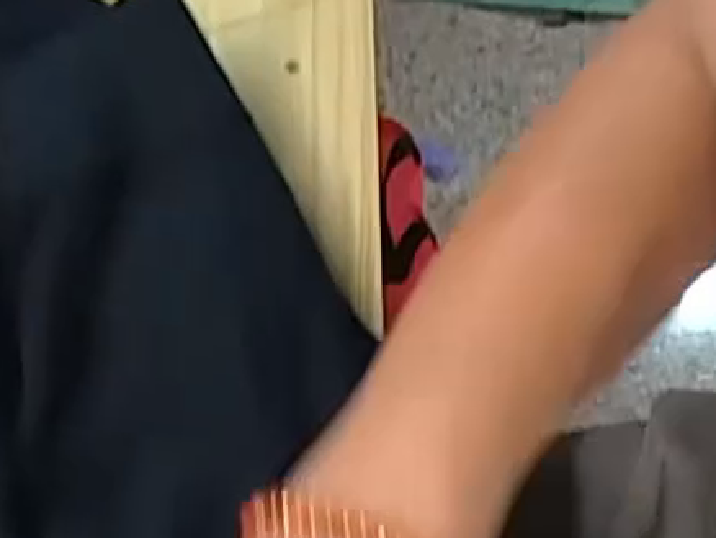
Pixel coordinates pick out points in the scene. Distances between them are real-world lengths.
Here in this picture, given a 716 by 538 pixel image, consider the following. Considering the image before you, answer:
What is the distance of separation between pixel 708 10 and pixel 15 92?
0.248 meters

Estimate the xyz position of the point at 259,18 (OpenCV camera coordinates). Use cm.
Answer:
(-4.5, -11.2, 50.0)

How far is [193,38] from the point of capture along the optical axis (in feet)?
1.410

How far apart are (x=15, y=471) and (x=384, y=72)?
1.222 meters

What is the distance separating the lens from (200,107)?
1.353 feet

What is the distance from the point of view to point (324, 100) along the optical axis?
1.539ft

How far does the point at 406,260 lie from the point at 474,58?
470 mm

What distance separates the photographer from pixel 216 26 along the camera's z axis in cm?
49.5

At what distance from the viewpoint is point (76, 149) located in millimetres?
401

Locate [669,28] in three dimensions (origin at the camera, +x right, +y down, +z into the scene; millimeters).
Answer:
(93, -71, 333)

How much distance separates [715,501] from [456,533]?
26.1 cm

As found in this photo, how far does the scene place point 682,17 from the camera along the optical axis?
1.090ft

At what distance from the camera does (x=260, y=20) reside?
1.637 ft

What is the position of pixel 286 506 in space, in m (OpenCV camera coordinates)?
(-0.017, 0.056, 0.251)

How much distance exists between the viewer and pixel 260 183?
1.323 feet

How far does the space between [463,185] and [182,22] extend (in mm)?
966

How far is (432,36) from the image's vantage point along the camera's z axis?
154.3cm
